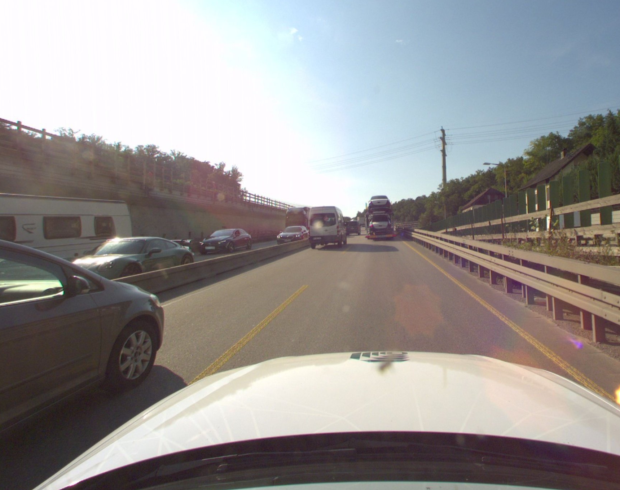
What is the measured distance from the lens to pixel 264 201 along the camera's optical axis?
50.5 metres

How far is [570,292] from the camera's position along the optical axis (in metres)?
4.24

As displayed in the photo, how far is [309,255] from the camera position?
17515mm

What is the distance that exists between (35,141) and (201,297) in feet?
48.8

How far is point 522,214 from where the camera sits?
8244mm

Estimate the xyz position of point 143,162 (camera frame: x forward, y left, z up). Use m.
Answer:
(24.78, 10.45, 5.34)

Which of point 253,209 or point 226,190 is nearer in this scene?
point 226,190

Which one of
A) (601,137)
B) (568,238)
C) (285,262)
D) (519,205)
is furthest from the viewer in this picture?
(601,137)

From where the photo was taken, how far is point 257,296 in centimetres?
792

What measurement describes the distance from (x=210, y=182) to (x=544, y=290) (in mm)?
32308

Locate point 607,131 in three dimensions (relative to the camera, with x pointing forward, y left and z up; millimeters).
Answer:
(22184, -22298, 8308)

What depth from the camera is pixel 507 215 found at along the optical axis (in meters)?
10.7

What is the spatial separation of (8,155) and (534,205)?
20.4 m

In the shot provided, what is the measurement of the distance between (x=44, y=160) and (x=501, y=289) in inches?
791

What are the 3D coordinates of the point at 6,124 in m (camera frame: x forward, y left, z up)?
(16.65, 12.18, 4.95)

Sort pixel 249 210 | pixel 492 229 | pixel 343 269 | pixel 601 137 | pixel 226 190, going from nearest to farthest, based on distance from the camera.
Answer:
pixel 343 269
pixel 492 229
pixel 601 137
pixel 226 190
pixel 249 210

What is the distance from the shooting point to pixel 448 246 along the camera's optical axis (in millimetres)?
12507

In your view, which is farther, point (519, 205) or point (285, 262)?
point (285, 262)

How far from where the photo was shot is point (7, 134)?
16601 mm

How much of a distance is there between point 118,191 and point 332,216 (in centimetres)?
1272

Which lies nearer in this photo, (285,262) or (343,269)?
(343,269)

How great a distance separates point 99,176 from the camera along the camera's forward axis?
21.6m

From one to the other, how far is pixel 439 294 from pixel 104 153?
2113 cm
